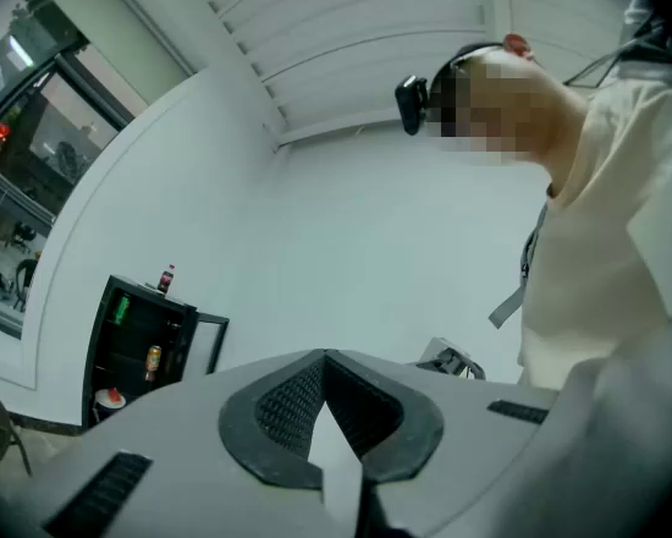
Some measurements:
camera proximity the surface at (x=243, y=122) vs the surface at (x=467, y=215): The surface at (x=467, y=215)
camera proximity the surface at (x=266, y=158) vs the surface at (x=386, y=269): The surface at (x=386, y=269)
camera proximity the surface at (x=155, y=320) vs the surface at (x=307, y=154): The surface at (x=155, y=320)
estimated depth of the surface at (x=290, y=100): 133 cm
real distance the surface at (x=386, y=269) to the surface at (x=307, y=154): 128 cm
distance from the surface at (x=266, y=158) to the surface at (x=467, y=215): 167 cm
